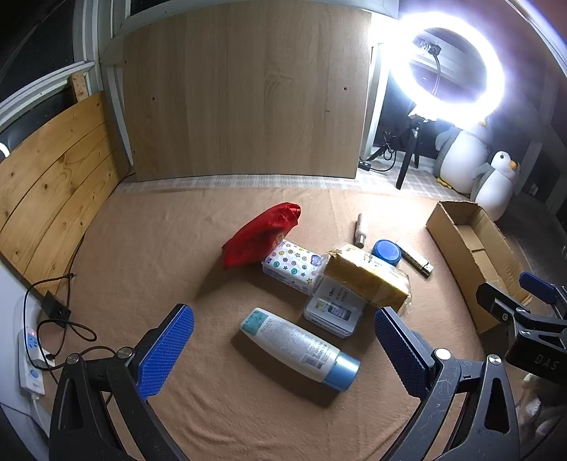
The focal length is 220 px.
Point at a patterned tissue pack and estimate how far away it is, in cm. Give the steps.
Location: (292, 264)
Opposite edges: (284, 283), (301, 247)
Span in the image = √((301 − 284)² + (283 − 247)²) = 40 px
Real span ≈ 5.5 cm
Depth = focal length × real span / span in the image = 220 × 5.5 / 40 = 30.2 cm
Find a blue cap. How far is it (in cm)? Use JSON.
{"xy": [342, 372], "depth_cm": 19.6}
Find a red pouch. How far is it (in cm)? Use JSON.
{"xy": [260, 234], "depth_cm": 26.3}
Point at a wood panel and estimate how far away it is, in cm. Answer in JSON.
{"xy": [245, 89], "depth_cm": 35.8}
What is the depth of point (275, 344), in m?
0.222
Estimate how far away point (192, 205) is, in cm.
40.4
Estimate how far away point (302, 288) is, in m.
0.280
